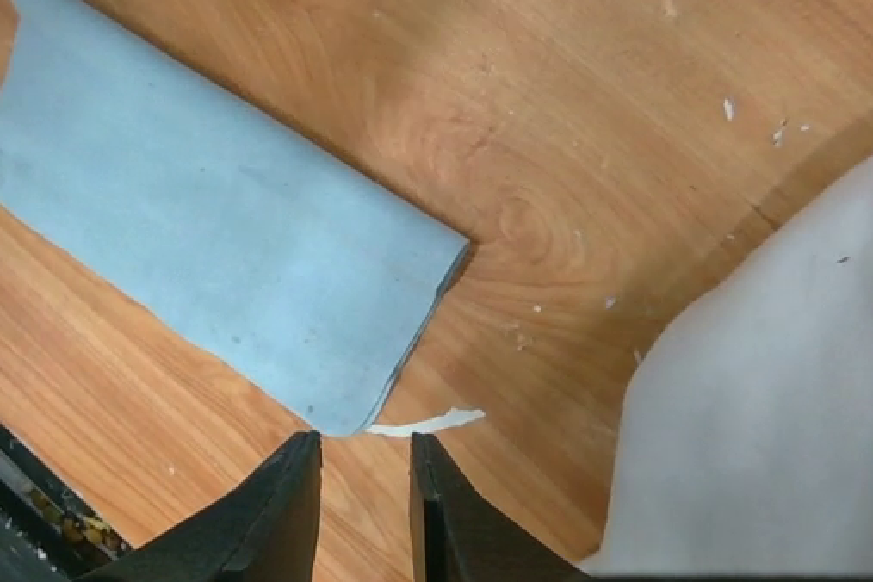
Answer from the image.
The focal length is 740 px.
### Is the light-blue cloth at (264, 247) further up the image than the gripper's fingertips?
yes

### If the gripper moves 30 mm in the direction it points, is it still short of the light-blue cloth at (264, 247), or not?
yes

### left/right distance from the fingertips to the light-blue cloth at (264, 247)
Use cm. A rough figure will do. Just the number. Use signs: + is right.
-3

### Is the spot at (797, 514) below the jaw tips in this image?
yes

